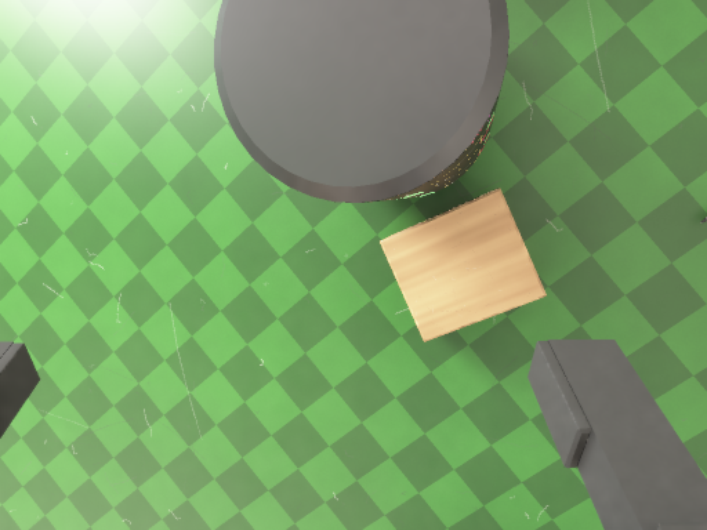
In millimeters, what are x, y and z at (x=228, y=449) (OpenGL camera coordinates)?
(-66, -97, -274)

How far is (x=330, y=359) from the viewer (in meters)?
0.254

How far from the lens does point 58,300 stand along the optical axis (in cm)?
28.5

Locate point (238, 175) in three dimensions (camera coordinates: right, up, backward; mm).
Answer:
(-56, 43, -251)

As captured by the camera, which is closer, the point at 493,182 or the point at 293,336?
the point at 493,182

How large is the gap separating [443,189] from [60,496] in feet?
0.920

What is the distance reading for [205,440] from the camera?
0.276 metres

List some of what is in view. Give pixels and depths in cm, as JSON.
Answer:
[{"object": "can", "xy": [362, 90], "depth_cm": 12.4}, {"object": "block", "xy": [463, 265], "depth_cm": 20.9}]

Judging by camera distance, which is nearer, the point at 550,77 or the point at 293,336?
the point at 550,77

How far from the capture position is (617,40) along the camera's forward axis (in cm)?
20.7

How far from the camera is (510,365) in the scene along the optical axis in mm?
234

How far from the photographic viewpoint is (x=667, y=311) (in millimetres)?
217

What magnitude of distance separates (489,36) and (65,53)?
0.776 feet

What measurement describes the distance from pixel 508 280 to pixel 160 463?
0.693 ft

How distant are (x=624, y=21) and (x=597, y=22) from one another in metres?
0.010

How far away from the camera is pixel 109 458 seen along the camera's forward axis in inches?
11.49

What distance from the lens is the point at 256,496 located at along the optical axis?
10.77 inches

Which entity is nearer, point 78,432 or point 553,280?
point 553,280
